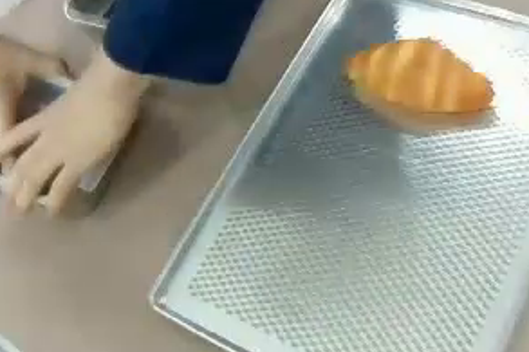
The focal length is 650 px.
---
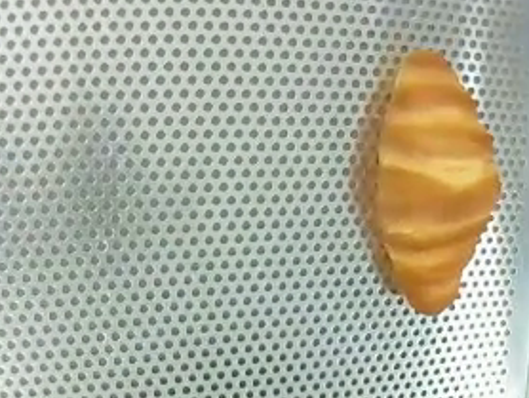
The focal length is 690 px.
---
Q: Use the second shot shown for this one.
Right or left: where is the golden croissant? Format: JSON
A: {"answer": "right"}
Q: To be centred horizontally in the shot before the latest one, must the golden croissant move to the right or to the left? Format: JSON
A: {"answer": "left"}
